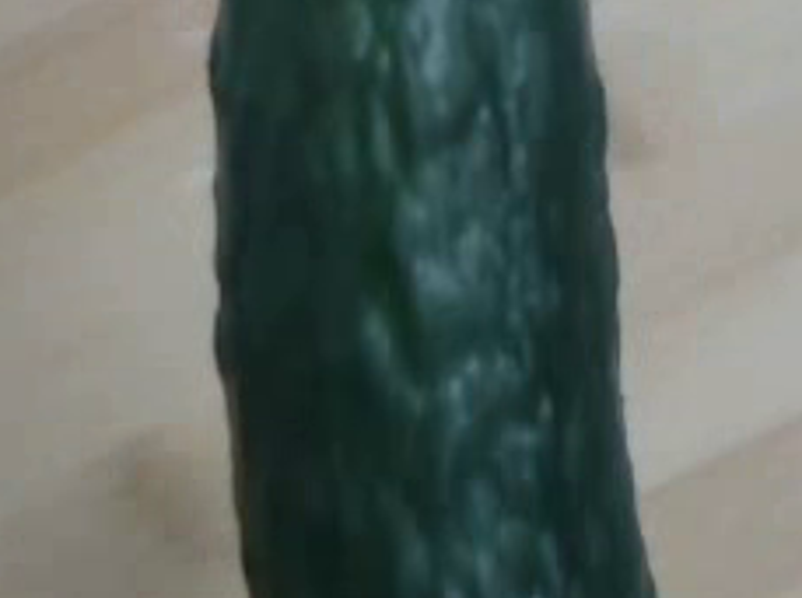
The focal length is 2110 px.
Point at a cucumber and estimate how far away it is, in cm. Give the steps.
Location: (453, 596)
Opposite edges: (236, 496), (629, 455)
Apparent span = sqrt((629 - 236)^2 + (496 - 455)^2) = 395 px
Real span ≈ 3.1 cm
Depth = focal length * real span / apparent span = 2110 * 3.1 / 395 = 16.6 cm
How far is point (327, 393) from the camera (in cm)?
15.9
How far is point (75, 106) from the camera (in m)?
0.36
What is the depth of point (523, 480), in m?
0.16
